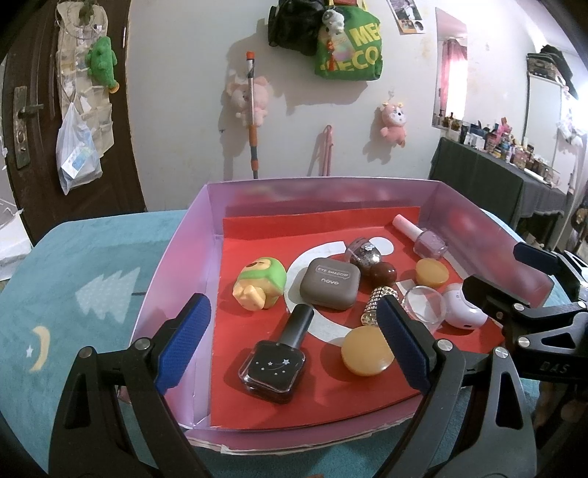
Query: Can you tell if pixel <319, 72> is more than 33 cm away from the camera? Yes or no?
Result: Yes
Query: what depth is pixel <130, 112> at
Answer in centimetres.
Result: 84.4
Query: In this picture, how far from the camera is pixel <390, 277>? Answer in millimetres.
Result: 187
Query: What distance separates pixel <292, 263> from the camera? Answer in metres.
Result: 0.227
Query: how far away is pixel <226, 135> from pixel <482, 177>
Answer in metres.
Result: 1.345
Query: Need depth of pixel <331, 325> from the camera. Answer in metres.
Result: 0.167
